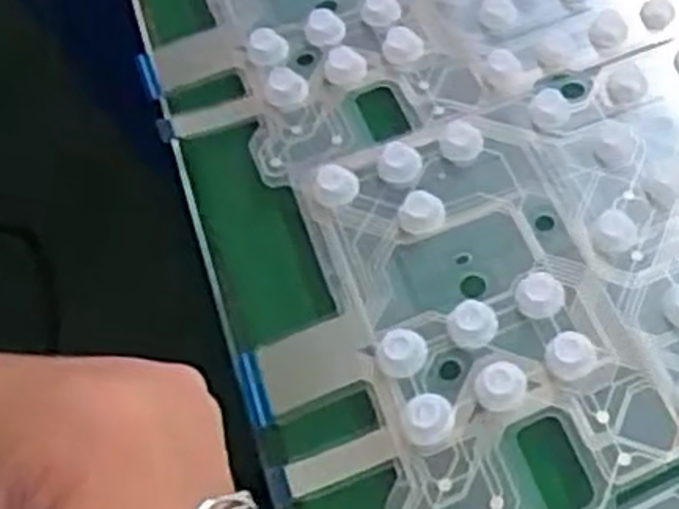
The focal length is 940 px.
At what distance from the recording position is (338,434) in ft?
0.768

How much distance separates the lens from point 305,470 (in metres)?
0.229

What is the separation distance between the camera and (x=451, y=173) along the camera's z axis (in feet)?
0.876

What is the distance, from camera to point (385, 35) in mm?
296

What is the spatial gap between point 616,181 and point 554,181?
17 millimetres

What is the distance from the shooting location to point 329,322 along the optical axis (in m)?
0.248

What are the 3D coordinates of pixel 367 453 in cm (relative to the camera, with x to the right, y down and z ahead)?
(0.8, 4.5, 22.9)

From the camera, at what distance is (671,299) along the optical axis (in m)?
0.230

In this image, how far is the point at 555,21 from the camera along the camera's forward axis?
0.943ft

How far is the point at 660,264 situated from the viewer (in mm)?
236

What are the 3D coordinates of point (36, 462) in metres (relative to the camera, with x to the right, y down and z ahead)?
(-0.043, 0.031, 0.165)

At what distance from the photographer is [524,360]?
0.760 feet

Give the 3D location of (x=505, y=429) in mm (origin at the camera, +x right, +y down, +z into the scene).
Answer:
(39, 41, 224)

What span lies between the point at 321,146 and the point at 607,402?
0.113 m
